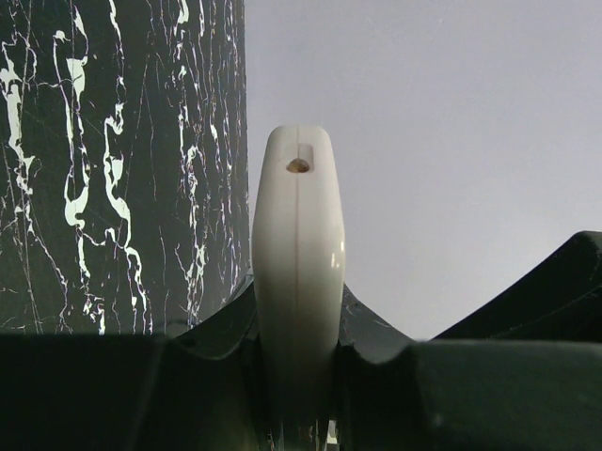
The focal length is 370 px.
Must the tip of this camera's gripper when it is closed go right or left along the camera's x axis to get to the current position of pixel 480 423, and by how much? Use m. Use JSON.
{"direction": "right", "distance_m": 0.016}

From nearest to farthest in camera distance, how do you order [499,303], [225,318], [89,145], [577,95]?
[225,318] < [499,303] < [89,145] < [577,95]

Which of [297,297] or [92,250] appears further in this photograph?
[92,250]

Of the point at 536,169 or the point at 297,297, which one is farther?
the point at 536,169

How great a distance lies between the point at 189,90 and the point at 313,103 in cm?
34.0

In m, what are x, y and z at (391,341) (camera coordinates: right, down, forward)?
(0.019, 0.024, 0.077)

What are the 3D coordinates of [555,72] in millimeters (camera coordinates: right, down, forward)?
(433, -267, 620)

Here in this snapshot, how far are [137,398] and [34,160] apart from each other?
0.628 ft

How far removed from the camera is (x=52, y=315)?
191 mm

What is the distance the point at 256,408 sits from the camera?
0.269ft

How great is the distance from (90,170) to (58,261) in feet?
0.19

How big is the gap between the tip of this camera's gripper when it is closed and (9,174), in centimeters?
13.7

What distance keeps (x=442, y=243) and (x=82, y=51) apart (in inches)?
25.60

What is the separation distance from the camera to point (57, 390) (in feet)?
0.10

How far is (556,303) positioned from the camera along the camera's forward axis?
0.13 metres

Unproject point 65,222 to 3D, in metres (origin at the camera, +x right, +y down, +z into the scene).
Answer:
(-0.129, -0.004, 0.198)

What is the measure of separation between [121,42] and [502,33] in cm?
62.7

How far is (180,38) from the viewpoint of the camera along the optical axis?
339 mm

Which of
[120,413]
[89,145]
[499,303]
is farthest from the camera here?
[89,145]

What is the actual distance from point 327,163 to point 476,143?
669 mm

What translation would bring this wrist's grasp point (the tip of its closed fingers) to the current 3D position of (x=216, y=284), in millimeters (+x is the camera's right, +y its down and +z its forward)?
(-109, 52, 326)

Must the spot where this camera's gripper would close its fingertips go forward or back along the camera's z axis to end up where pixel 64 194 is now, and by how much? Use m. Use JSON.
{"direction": "forward", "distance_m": 0.048}

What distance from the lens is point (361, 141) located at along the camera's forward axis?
2.214ft

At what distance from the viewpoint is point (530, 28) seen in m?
0.61

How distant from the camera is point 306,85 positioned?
0.66m

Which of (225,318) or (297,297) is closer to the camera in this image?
(297,297)

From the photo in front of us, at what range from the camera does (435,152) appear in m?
0.67
